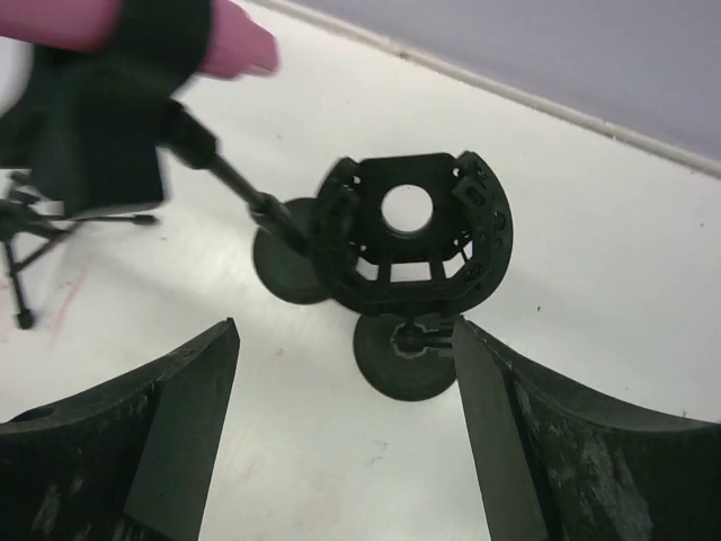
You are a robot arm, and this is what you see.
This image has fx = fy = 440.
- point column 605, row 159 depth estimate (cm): 45
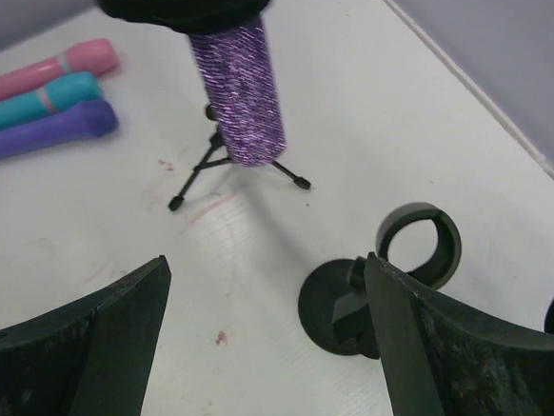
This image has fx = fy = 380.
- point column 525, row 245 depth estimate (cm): 46
